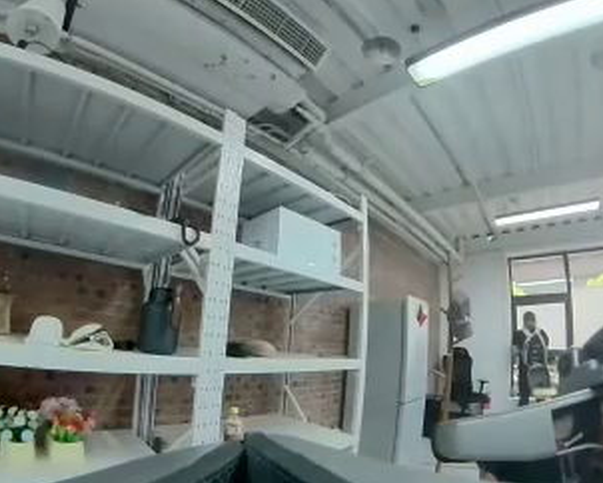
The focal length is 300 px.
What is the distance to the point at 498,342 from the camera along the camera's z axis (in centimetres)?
446.0

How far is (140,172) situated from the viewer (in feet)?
4.50

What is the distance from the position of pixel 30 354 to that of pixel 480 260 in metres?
5.89

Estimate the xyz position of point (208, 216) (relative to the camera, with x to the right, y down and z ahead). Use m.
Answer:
(-0.563, -0.164, 1.805)

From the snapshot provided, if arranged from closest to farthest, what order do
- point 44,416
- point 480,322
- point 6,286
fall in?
point 44,416, point 6,286, point 480,322

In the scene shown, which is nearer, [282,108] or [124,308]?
[124,308]

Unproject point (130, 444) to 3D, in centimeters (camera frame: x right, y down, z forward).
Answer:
(-69.2, 83.8, 94.1)

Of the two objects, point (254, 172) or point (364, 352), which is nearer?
point (254, 172)

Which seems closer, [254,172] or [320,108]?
[254,172]

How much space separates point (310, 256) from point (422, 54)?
3.937ft

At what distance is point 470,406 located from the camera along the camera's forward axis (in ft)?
13.35

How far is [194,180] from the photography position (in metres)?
1.46

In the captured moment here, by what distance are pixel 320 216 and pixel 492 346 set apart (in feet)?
14.33

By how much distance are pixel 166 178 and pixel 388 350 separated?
2011 mm

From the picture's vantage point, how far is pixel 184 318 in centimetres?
155.1

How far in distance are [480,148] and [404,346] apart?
203.4cm

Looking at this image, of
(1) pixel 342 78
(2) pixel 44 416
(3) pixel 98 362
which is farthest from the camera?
(1) pixel 342 78

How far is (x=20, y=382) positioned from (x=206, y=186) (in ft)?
4.30

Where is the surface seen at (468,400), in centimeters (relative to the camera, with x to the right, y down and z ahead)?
(265.4, 230.5, 407.5)

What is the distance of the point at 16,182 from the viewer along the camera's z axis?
56.7 cm

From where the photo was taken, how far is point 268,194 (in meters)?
1.61

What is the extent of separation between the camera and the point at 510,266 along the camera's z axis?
15.961ft

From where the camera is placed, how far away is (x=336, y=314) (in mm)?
2647
